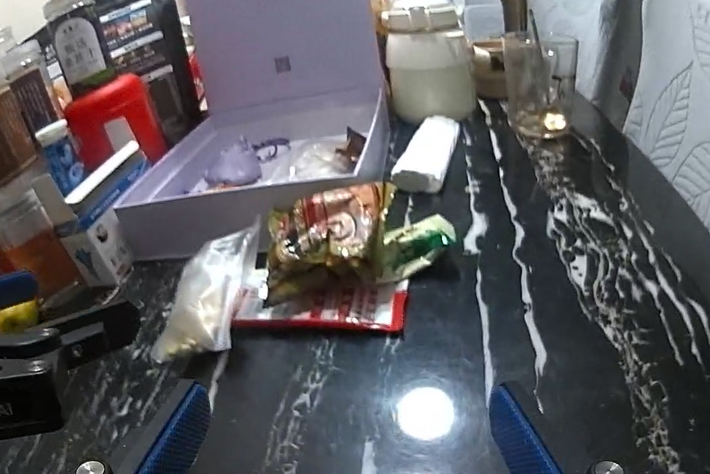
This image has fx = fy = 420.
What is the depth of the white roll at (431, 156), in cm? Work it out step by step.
Actual size ≈ 4.3 cm
Edge pixels: (406, 148), (450, 162)
Size in pixels = √((450 − 406)² + (162 − 148)²) = 46 px
Distance = focal length × actual size / size in pixels = 420 × 4.3 / 46 = 39.3 cm
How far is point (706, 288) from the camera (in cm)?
20.6
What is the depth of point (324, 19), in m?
0.40
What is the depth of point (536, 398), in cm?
18.5
